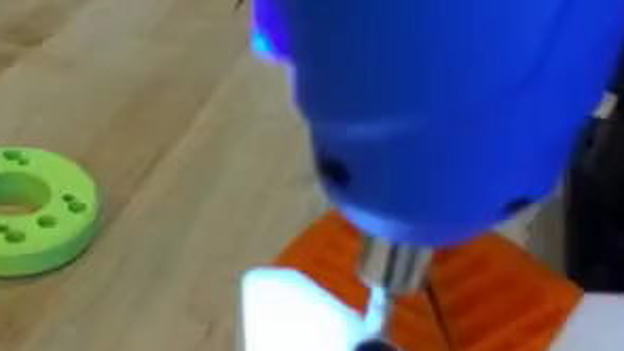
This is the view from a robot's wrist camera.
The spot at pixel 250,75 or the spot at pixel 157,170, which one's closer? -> spot at pixel 157,170
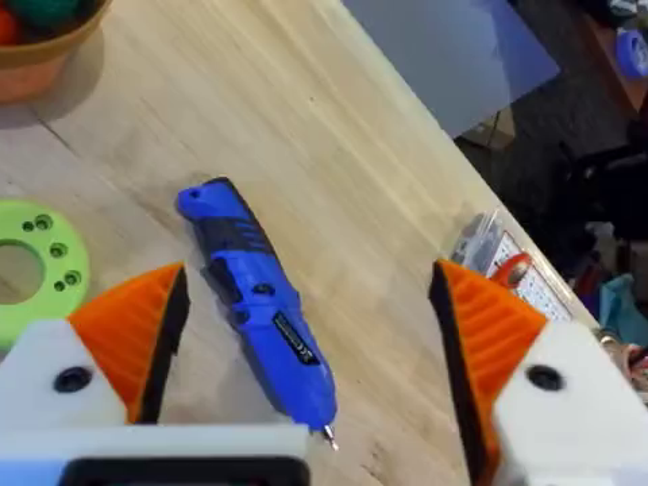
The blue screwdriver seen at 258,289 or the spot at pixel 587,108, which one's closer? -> blue screwdriver seen at 258,289
